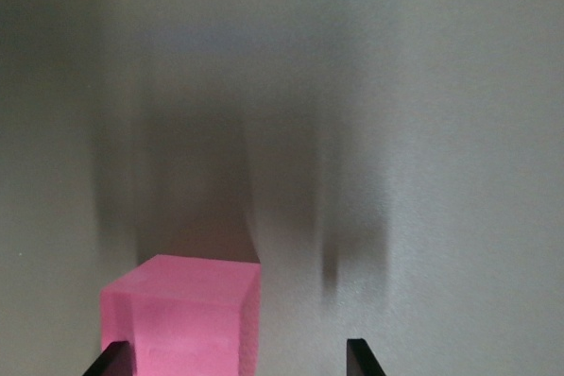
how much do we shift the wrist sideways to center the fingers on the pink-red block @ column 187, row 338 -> From here, 0.020 m left.
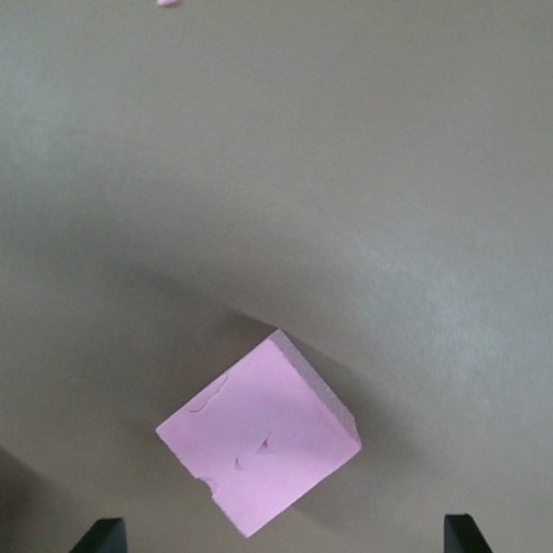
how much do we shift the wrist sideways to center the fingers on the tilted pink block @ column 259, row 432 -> From here, 0.014 m left.
